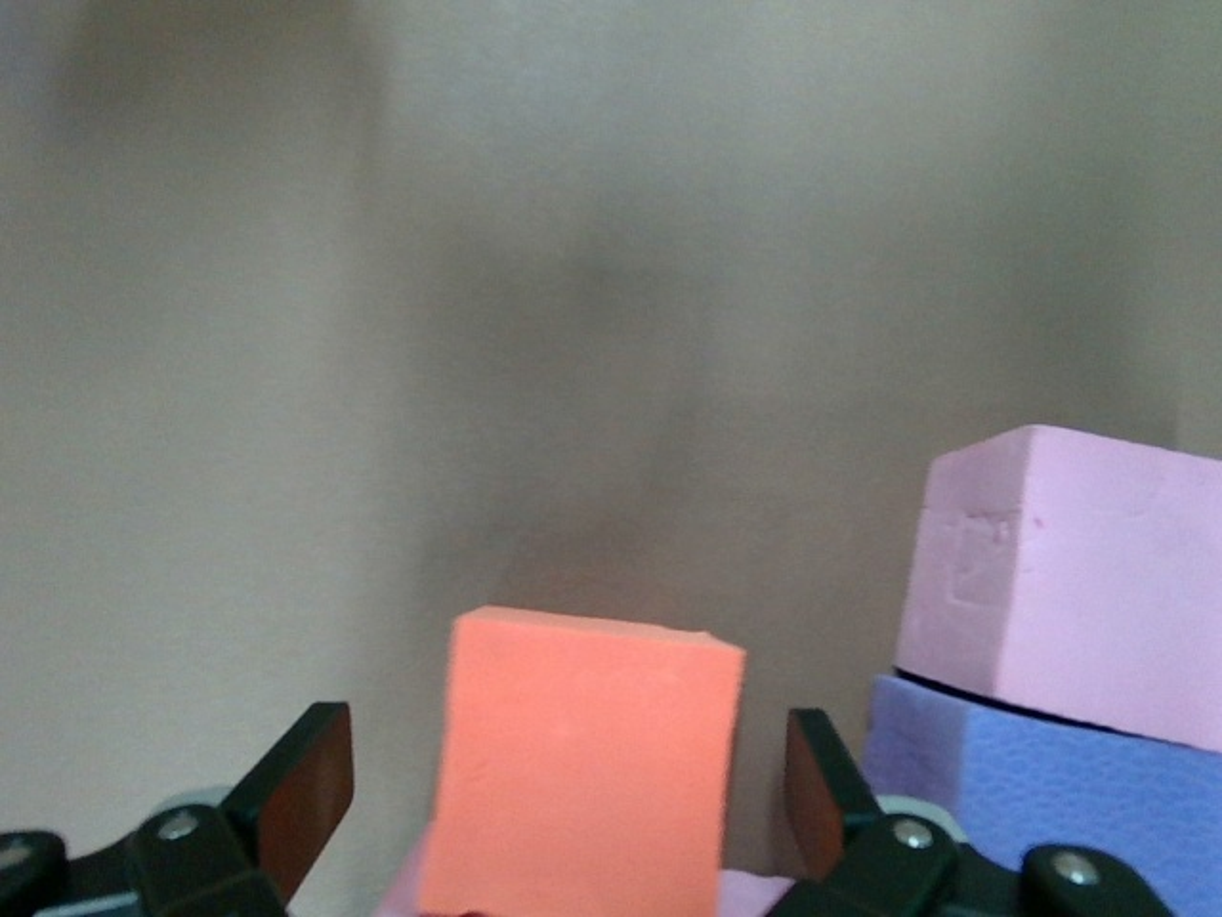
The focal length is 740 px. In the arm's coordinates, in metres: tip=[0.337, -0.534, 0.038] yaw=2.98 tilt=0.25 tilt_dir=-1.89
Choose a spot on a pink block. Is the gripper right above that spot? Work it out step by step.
Pink block: pixel (1066, 583)
Spot straight below the gripper: (570, 746)
Error right in the image: about 0.111 m
Error up in the image: about 0.032 m
Image right, in the arm's axes = (cos(yaw), sin(yaw)) = (cos(2.98), sin(2.98)) = (-0.987, 0.161)
Image up, in the arm's axes = (-sin(yaw), cos(yaw)) = (-0.161, -0.987)
Move = error right * image right + error up * image up = 0.111 * (-0.987, 0.161) + 0.032 * (-0.161, -0.987) = (-0.115, -0.014) m
Goal = tip + move = (0.337, -0.534) + (-0.115, -0.014) = (0.222, -0.548) m
Length of the move = sqrt((-0.115)^2 + (-0.014)^2) = 0.116 m
Lined up (within 0.02 m)? 0.116 >= 0.02, so no
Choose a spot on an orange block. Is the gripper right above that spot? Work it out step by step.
Orange block: pixel (587, 725)
Spot straight below the gripper: (570, 746)
Error right in the image: about 0.004 m
Error up in the image: about 0.010 m
Image right, in the arm's axes = (cos(yaw), sin(yaw)) = (cos(2.98), sin(2.98)) = (-0.987, 0.161)
Image up, in the arm's axes = (-sin(yaw), cos(yaw)) = (-0.161, -0.987)
Move = error right * image right + error up * image up = 0.004 * (-0.987, 0.161) + 0.010 * (-0.161, -0.987) = (-0.006, -0.009) m
Goal = tip + move = (0.337, -0.534) + (-0.006, -0.009) = (0.331, -0.543) m
Length of the move = sqrt((-0.006)^2 + (-0.009)^2) = 0.011 m
Lined up (within 0.02 m)? 0.011 < 0.02, so yes
